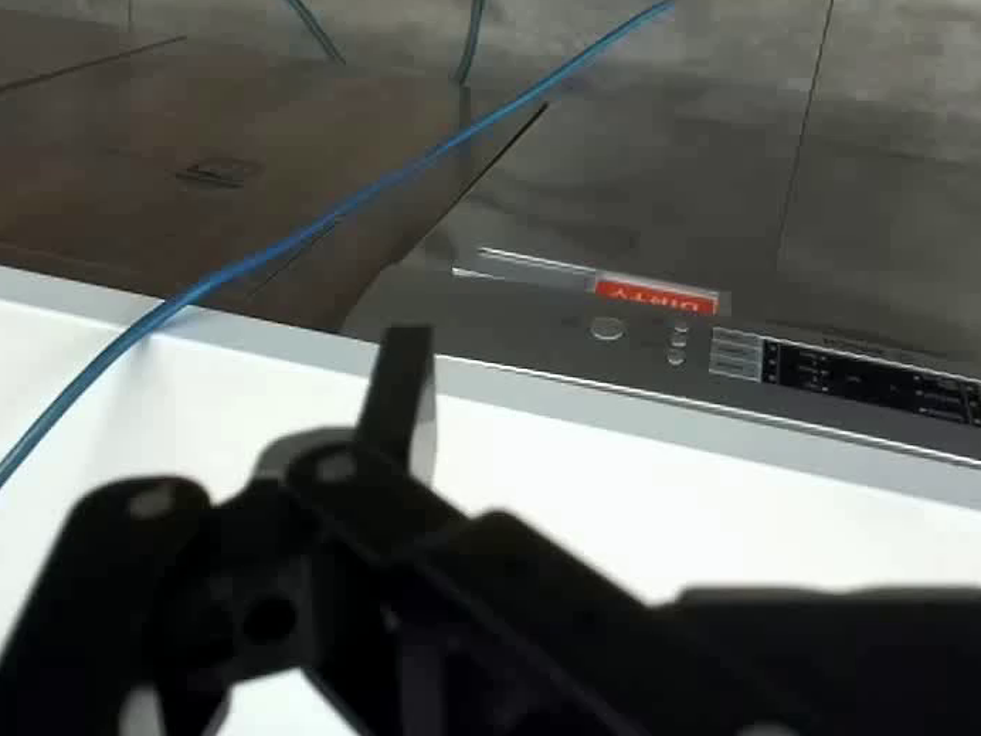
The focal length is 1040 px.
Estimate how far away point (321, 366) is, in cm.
50.4
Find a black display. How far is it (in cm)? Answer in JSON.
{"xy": [808, 369], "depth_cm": 58.2}
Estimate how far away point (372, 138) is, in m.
1.002
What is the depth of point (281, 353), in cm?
51.2
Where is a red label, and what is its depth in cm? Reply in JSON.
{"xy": [613, 287], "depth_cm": 68.5}
